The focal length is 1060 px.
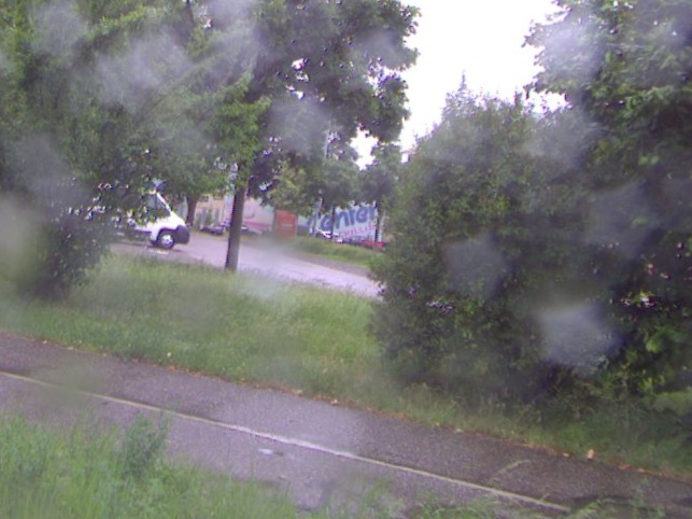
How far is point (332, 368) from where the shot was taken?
35.7 ft

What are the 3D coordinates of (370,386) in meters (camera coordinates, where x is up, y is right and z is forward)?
(-1.17, 0.20, 10.57)

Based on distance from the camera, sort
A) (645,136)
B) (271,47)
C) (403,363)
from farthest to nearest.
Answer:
(271,47) > (403,363) > (645,136)

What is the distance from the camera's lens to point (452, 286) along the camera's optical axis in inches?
399

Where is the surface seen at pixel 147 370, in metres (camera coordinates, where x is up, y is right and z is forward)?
(-1.02, -1.89, 10.02)

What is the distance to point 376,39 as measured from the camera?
64.6 feet

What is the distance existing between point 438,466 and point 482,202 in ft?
9.28

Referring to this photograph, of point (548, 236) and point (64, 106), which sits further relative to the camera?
point (64, 106)

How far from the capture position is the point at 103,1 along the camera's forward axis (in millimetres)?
12587

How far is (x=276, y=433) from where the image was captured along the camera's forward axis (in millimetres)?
7905

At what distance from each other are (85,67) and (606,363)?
19.6 feet

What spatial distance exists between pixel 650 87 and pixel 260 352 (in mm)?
4523

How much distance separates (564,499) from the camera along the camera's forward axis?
7329 millimetres

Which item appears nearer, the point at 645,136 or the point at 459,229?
the point at 645,136

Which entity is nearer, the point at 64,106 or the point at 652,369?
the point at 652,369

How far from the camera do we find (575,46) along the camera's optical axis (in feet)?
34.8

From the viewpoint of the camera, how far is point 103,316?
12.5 metres

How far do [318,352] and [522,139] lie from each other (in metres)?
3.61

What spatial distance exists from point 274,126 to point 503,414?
929cm

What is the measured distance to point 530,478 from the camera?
780 centimetres

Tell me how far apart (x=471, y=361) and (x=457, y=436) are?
107 cm

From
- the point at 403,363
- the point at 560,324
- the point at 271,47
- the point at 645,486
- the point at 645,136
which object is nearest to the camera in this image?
the point at 645,486

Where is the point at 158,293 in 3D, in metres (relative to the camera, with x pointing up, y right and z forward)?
(-0.47, -2.74, 15.32)
